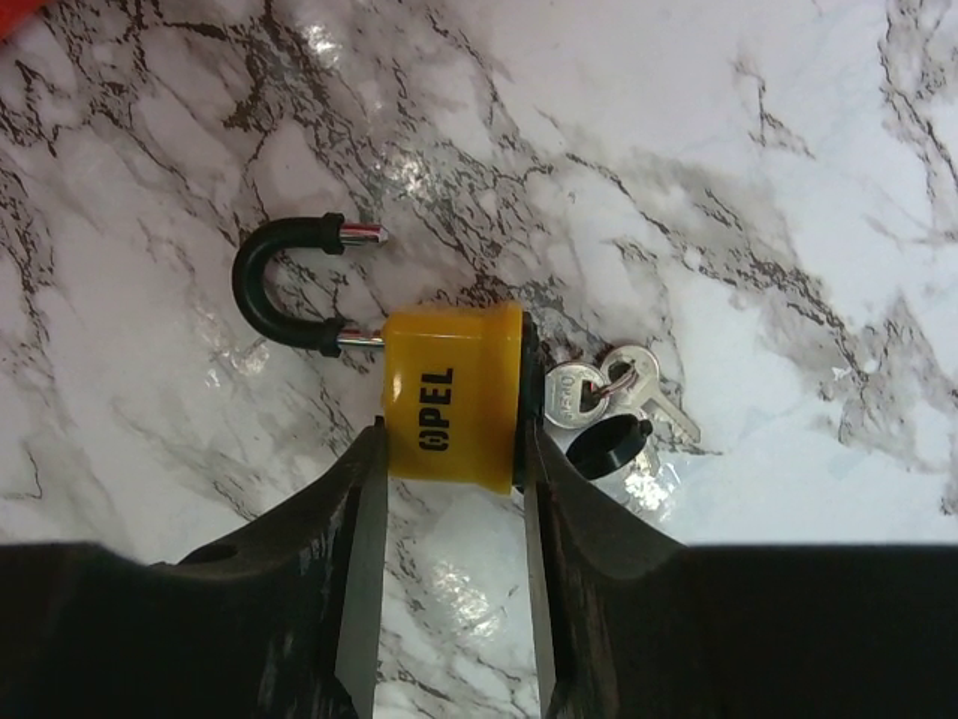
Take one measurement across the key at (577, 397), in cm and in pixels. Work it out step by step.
True span ≈ 1.9 cm
Edge pixels: (577, 363), (577, 429)
Span in the image = 429 − 363 = 66 px
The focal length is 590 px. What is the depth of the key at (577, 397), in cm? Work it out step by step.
Distance = focal length × true span ÷ span in the image = 590 × 1.9 ÷ 66 = 17.0 cm
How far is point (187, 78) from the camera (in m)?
0.150
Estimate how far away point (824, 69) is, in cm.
15.9
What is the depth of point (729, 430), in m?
0.180
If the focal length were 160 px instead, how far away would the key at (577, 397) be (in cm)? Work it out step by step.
Distance = focal length × true span ÷ span in the image = 160 × 1.9 ÷ 66 = 4.6 cm
